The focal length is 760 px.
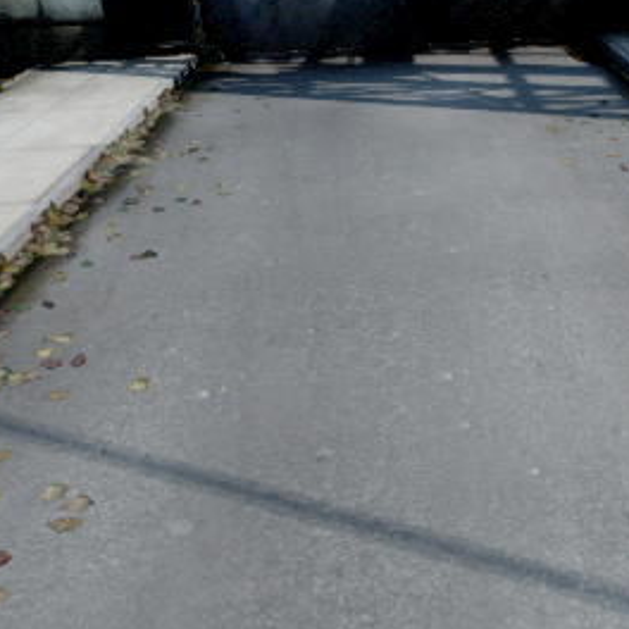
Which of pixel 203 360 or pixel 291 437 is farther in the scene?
pixel 203 360

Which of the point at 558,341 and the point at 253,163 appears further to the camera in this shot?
the point at 253,163

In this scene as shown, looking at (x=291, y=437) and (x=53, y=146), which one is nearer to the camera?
(x=291, y=437)

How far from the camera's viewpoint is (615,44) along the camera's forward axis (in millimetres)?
12579

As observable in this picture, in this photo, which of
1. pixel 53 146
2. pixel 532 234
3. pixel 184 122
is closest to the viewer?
pixel 532 234

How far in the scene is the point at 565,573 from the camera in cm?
389

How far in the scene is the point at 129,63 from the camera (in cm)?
1416

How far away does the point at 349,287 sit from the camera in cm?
658

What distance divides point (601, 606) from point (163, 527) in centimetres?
236

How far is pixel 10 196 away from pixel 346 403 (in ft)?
17.3

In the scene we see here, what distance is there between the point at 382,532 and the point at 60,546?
176 cm

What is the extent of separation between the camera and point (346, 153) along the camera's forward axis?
9.49 metres

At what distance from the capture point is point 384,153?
30.7 ft

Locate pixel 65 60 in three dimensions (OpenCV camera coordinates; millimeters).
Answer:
(-4675, -4887, 14623)

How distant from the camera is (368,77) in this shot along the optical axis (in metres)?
12.7

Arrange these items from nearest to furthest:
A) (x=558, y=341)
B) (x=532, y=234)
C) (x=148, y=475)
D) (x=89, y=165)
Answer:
1. (x=148, y=475)
2. (x=558, y=341)
3. (x=532, y=234)
4. (x=89, y=165)

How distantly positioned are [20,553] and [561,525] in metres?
2.93

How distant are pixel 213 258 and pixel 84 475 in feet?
9.31

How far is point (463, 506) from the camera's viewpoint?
4345 millimetres

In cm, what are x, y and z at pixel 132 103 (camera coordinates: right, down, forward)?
(-272, -325, 1164)

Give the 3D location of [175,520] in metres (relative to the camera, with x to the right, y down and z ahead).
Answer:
(-0.75, 1.13, 4.54)

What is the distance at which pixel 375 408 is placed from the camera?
16.9 feet

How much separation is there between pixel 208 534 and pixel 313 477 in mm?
674
